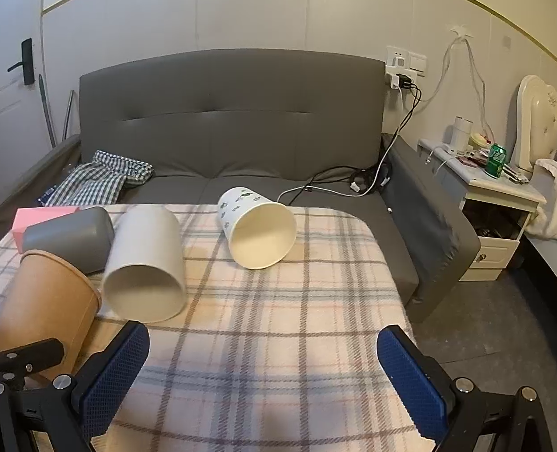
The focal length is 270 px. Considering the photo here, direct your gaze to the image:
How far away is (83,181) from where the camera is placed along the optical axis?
745 mm

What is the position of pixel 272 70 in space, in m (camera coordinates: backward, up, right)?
(-0.778, 0.499, -0.013)

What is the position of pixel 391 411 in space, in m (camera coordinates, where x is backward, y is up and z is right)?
(-0.156, -0.135, 0.086)

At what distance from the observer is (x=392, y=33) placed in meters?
0.759

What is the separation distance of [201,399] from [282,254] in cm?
16.7

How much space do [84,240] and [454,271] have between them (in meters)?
0.654

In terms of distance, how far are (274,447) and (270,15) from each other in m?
1.074

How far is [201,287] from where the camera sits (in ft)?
0.829

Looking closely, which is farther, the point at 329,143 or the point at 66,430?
the point at 329,143

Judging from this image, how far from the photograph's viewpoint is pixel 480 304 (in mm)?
838

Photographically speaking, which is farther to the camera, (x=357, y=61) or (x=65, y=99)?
(x=65, y=99)

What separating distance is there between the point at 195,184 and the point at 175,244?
67.8 centimetres

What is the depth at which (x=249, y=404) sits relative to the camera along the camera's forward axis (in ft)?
0.530

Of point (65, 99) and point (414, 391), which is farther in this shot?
point (65, 99)

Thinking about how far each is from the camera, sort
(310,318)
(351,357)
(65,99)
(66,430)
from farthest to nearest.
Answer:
(65,99), (310,318), (351,357), (66,430)

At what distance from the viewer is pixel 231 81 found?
79.5cm

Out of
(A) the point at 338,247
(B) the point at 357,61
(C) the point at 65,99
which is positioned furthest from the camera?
(C) the point at 65,99

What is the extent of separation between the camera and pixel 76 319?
0.158 m

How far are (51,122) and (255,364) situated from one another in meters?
1.378

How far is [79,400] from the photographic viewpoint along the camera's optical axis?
4.8 centimetres

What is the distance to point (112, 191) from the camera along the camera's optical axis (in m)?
0.726

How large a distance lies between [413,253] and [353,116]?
483mm

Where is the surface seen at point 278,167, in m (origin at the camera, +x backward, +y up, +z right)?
(-0.916, 0.200, -0.001)
